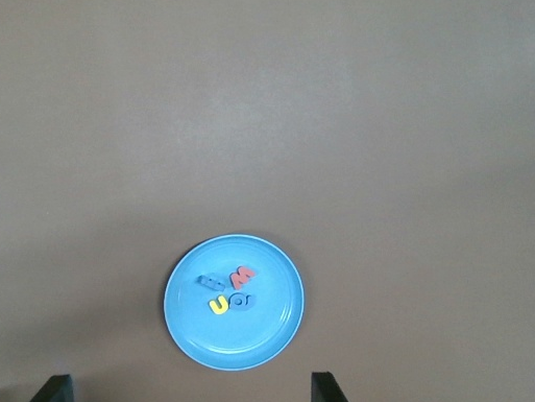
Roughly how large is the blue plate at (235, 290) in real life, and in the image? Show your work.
Physical span ≈ 19.8 cm
Opposite edges: (164, 302), (304, 302)
Span in pixels = 304 - 164 = 140 px
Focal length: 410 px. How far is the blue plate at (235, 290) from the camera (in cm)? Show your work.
Distance from the camera = focal length * physical span / span in pixels = 410 * 19.8 / 140 = 58.0 cm
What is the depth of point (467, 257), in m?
0.616
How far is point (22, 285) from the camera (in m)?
0.554
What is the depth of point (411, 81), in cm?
56.7
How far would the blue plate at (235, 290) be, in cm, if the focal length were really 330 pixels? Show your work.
Distance from the camera = focal length * physical span / span in pixels = 330 * 19.8 / 140 = 46.7 cm
